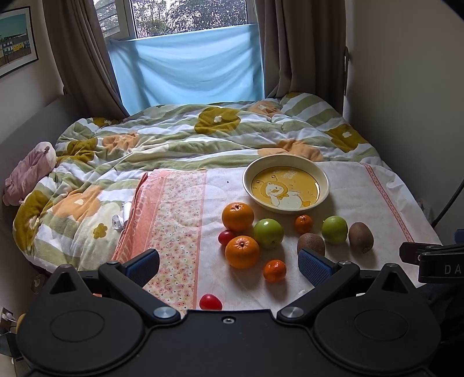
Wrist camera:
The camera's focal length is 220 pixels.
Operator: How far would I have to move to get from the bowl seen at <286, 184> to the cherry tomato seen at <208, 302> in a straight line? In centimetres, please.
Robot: 32.8 cm.
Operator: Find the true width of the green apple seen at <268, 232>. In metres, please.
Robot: 0.054 m.
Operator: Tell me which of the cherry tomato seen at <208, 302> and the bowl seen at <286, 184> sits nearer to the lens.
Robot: The cherry tomato.
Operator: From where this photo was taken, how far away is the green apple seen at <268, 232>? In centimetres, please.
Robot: 36.9 cm.
